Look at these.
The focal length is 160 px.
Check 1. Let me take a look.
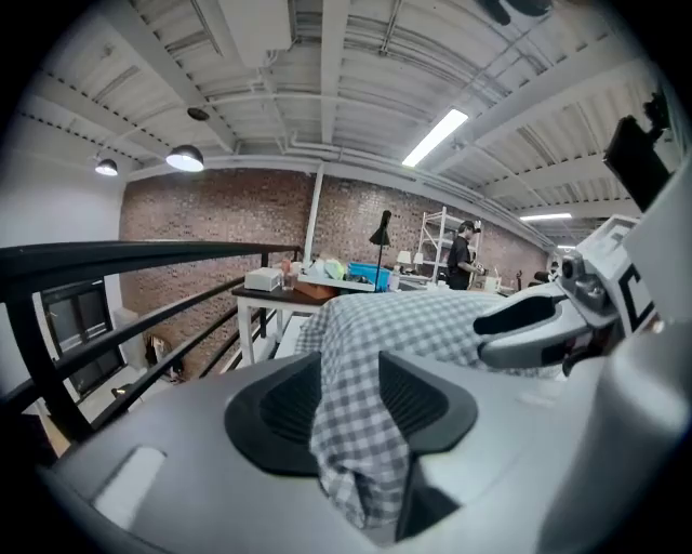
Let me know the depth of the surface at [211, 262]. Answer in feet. 8.7 ft
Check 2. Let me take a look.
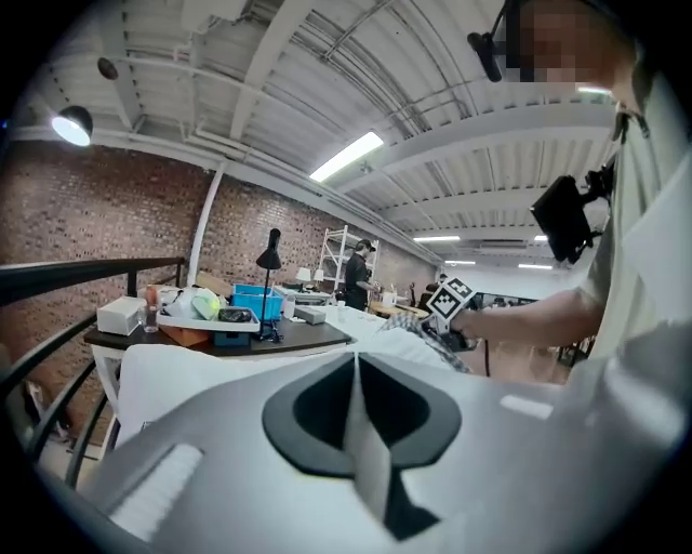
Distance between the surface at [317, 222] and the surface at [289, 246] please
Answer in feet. 2.5 ft
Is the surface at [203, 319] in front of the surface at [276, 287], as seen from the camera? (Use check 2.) Yes
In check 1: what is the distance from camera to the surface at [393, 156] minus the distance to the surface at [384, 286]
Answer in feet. 5.0 ft
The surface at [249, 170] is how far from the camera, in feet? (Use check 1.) 8.3 ft
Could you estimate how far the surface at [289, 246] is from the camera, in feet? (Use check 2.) 9.3 ft
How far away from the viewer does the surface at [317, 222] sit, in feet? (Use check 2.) 10.4 ft
